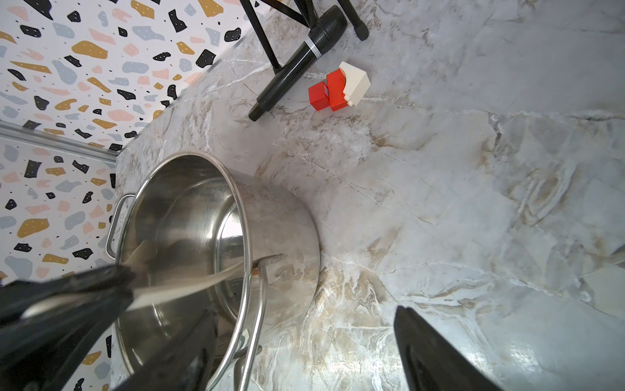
Of pixel (x=437, y=173) and pixel (x=88, y=374), which is a longer way from the camera?

pixel (x=88, y=374)

depth of pixel (x=549, y=256)
[m]

0.223

Depth estimate for pixel (x=336, y=333), please. [m]

0.315

What distance is pixel (x=103, y=129) from the camera at (m)?

0.700

Depth reading at pixel (x=520, y=250) (m)?

0.234

what is distance of pixel (x=549, y=338) to the camera
[m]

0.215

